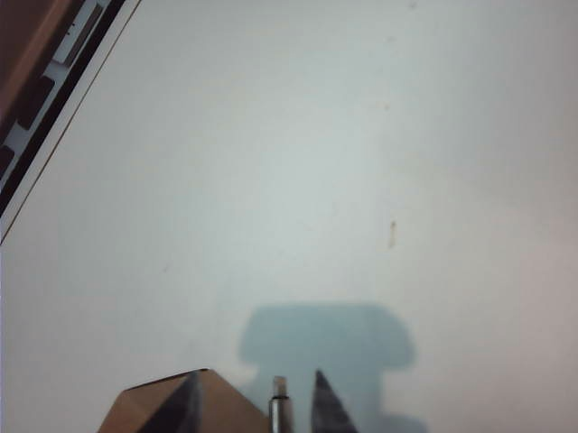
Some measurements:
How far are the gripper fingertips from the brown cardboard box at [172, 409], in cm?
2.0 cm.
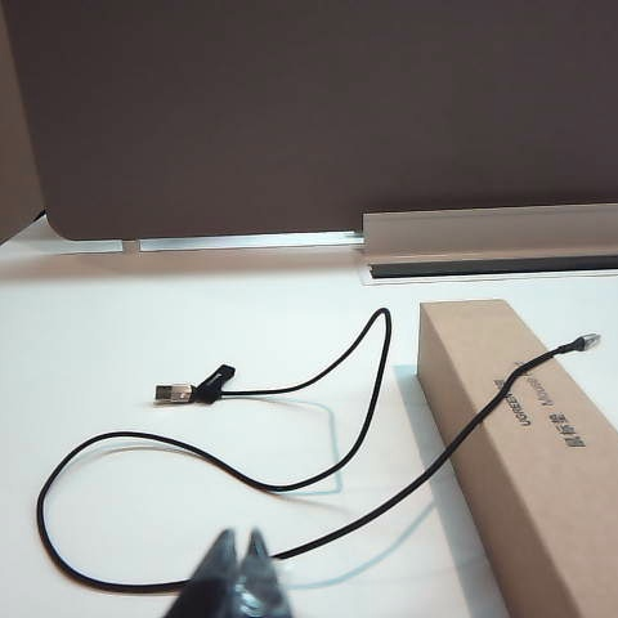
How far are the gripper fingertips from the brown cardboard box at [586, 537], in cm?
19.6 cm.
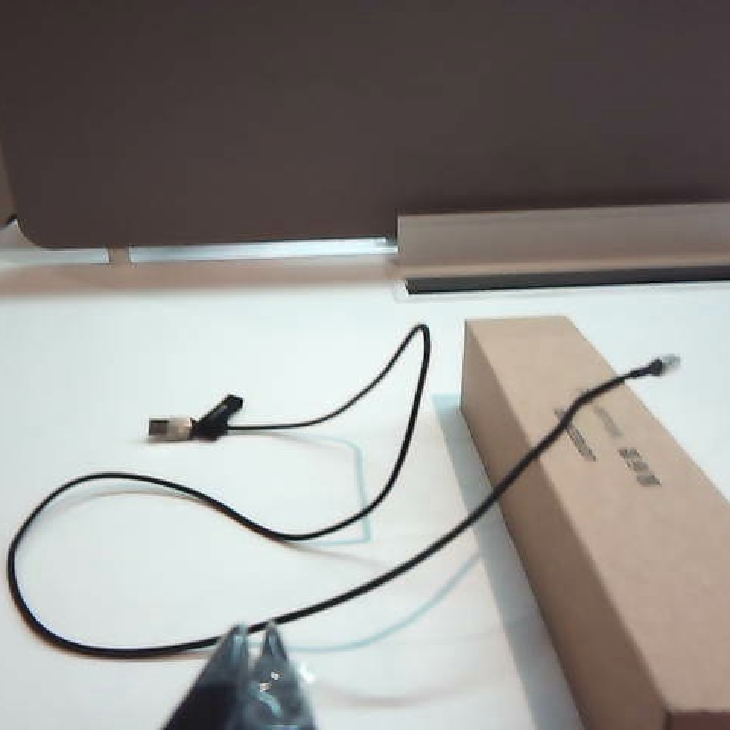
How far are the gripper fingertips from the brown cardboard box at [668, 604], in cm?
18.6 cm.
